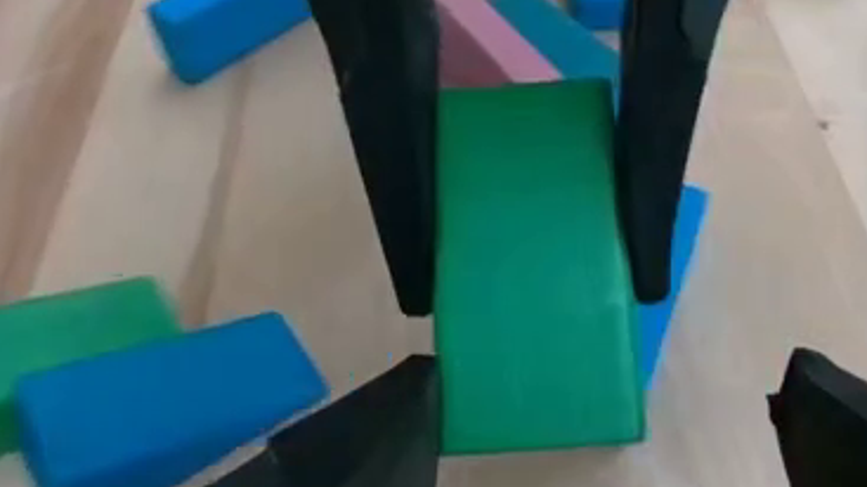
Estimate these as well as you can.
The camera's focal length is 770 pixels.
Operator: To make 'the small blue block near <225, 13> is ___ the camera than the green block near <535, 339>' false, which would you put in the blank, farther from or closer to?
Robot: Closer to.
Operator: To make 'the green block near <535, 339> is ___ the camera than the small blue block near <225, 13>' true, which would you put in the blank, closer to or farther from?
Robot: Closer to.
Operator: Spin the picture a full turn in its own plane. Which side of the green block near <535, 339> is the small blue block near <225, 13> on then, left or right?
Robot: Left.
